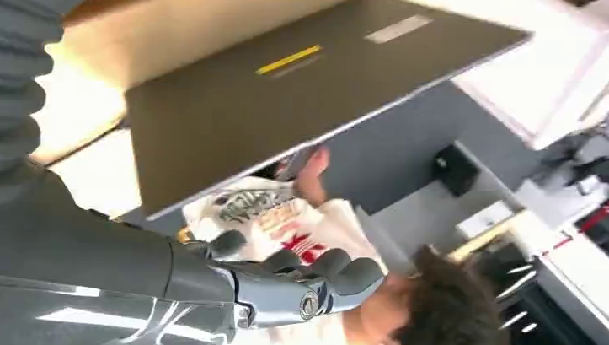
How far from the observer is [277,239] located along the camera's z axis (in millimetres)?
981

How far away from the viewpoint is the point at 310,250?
3.155ft

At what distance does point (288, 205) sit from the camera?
1.024 metres

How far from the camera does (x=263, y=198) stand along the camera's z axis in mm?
1001
